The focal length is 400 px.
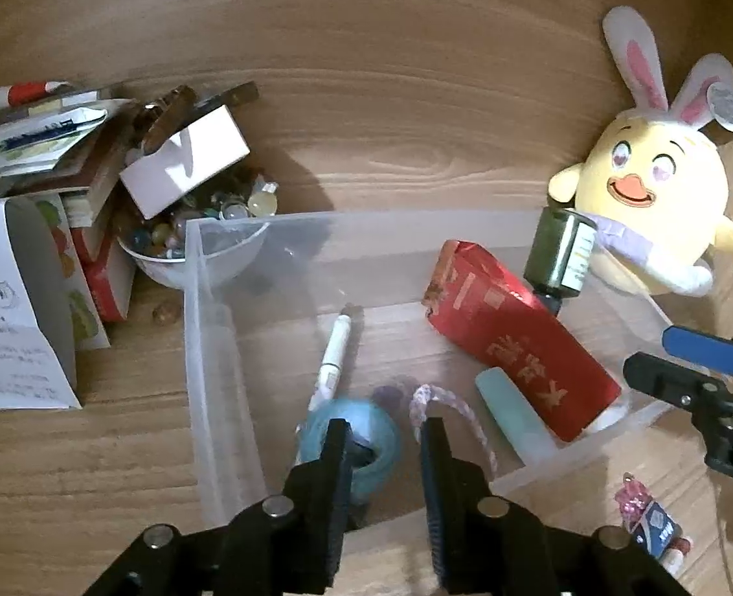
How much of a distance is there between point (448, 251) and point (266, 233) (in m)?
0.11

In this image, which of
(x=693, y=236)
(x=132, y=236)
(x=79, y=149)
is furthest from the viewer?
(x=693, y=236)

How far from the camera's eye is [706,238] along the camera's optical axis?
25.4cm

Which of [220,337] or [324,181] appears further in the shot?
[324,181]

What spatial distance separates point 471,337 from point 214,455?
0.570 ft

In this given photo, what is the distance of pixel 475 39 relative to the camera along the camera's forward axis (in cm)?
26.1

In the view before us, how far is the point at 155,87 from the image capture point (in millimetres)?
220

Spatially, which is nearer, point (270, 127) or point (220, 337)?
point (220, 337)

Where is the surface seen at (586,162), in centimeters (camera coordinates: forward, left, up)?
(34.6, -22.0, 14.2)

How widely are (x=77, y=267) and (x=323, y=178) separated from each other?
0.20 meters

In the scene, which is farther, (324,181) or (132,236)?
(324,181)

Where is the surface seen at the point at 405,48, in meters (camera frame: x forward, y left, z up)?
(0.256, -0.026, 0.187)

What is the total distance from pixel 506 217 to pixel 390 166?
119mm

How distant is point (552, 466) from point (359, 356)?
14.0 centimetres

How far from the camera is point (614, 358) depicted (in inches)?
9.63

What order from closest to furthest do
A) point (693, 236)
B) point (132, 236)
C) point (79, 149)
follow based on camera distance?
point (79, 149)
point (132, 236)
point (693, 236)

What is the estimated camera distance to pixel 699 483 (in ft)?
0.62

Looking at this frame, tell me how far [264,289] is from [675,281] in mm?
308

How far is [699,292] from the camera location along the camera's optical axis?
0.837 feet

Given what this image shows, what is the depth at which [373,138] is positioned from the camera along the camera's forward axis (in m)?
0.30

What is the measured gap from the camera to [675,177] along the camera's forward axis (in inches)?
9.75

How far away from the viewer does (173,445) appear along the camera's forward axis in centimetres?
17.9

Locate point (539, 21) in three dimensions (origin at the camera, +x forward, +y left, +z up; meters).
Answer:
(0.255, -0.140, 0.238)
